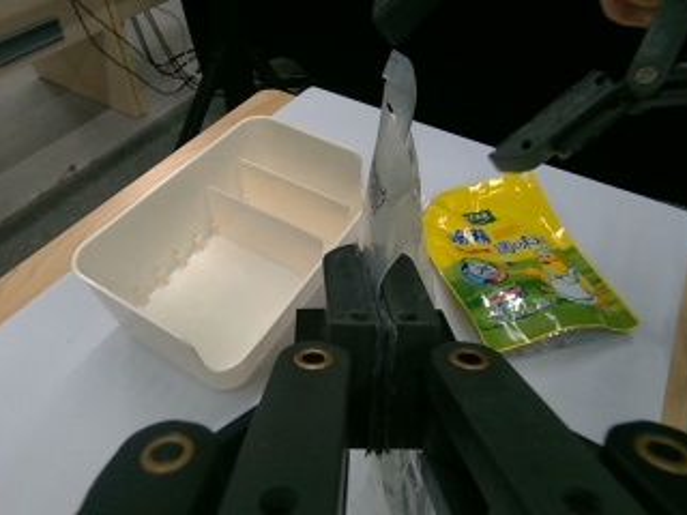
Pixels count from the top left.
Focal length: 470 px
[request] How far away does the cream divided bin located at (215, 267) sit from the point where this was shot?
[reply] That's 43.7cm.
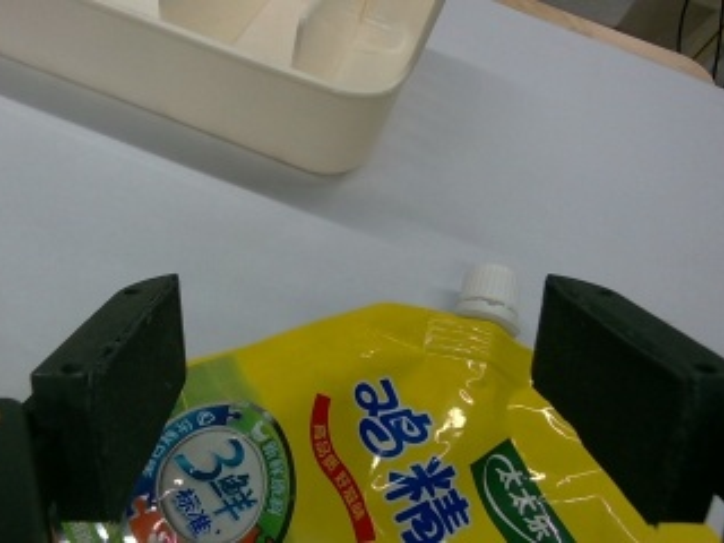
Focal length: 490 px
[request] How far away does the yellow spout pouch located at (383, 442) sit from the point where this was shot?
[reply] That's 14.0cm.
